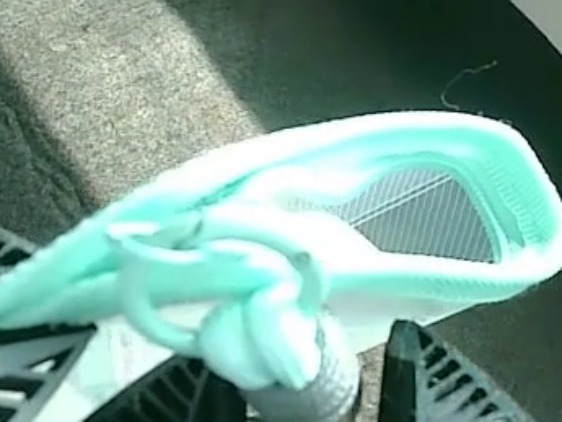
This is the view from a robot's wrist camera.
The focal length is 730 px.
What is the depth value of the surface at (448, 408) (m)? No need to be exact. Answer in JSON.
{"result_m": 0.11}

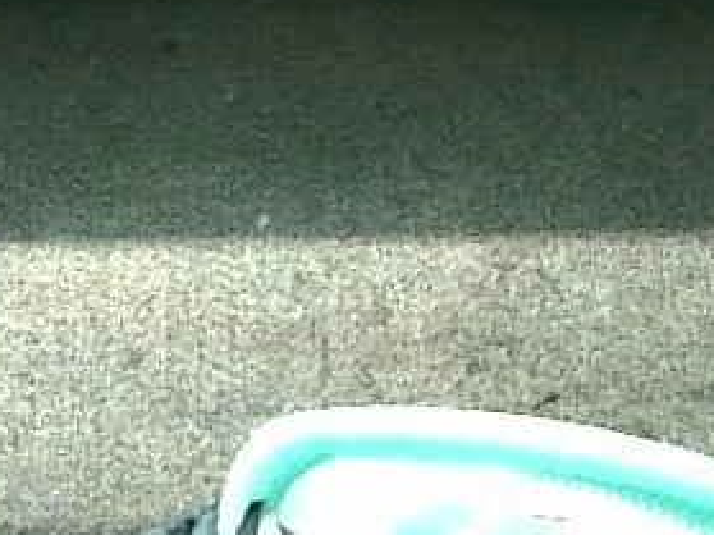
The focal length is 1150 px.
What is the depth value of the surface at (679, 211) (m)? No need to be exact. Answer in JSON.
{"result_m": 0.32}

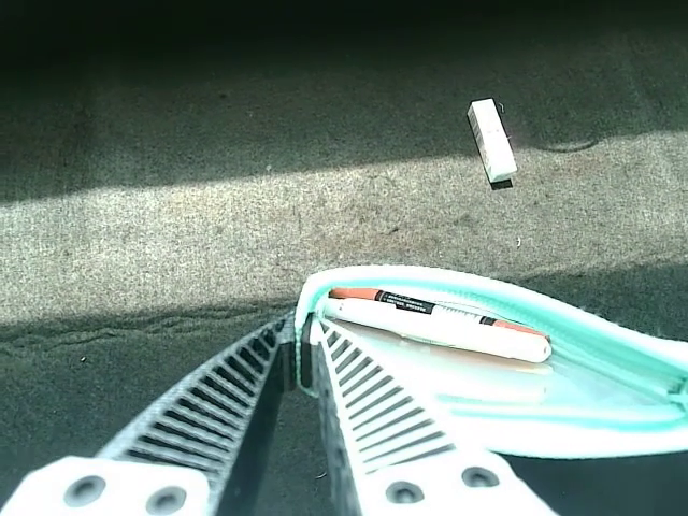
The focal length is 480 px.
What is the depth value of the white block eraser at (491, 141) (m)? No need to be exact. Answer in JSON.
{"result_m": 0.32}

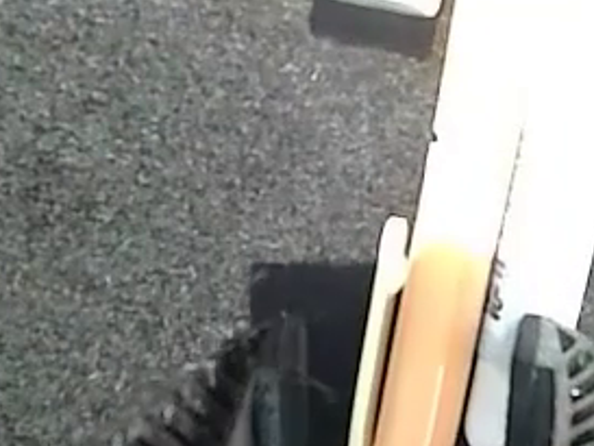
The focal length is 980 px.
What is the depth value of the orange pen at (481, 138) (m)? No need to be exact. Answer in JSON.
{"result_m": 0.12}

